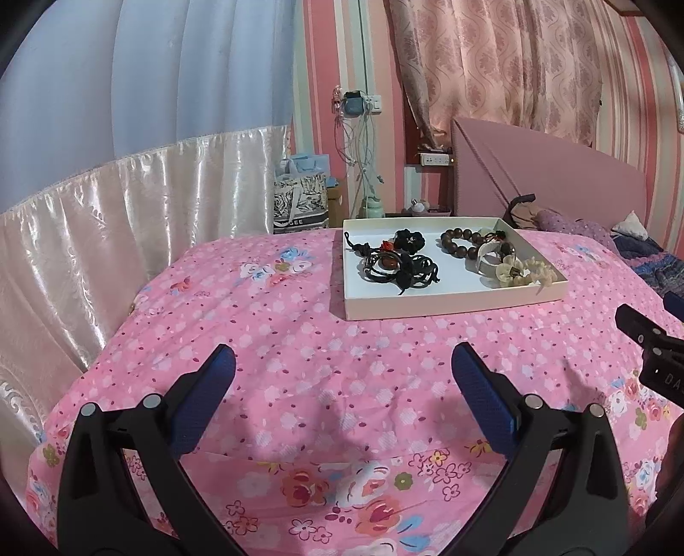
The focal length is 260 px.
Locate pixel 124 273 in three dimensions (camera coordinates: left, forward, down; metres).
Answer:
(0.361, 0.330, 0.000)

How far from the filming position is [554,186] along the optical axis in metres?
1.06

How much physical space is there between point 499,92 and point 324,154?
988mm

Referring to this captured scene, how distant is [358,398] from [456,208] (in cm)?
117.6

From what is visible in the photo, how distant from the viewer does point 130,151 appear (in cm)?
31.0

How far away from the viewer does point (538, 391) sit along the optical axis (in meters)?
0.19

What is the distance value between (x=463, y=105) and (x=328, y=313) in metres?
1.27

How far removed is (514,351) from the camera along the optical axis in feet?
0.79

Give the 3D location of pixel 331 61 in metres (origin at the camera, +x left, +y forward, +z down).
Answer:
(0.050, 0.958, -1.002)

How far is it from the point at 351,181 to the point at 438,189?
46.2cm

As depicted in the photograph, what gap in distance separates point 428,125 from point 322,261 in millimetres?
1048

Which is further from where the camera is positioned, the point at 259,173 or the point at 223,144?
the point at 259,173

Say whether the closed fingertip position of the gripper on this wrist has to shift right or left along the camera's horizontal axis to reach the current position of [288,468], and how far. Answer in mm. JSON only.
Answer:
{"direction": "left", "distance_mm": 41}

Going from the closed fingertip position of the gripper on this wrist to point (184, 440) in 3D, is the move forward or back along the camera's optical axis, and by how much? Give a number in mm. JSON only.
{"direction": "back", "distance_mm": 72}

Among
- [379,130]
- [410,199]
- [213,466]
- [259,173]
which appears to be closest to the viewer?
[213,466]

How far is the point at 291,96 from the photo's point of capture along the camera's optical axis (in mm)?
1043

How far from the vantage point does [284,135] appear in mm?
1141

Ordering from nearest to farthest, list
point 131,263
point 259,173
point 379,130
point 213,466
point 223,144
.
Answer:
point 213,466 → point 131,263 → point 223,144 → point 259,173 → point 379,130

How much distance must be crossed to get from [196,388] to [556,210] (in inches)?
66.61

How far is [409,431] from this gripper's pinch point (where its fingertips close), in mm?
123

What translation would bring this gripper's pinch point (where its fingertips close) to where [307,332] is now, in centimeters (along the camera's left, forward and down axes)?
(3.8, 16.3, 3.2)

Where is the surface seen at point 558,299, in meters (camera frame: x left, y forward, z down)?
(-0.325, 0.295, 0.039)

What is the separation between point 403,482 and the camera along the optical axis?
146 mm

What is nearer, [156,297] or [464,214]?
[156,297]

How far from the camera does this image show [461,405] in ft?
0.65

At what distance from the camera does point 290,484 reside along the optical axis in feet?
0.49

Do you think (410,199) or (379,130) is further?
(410,199)
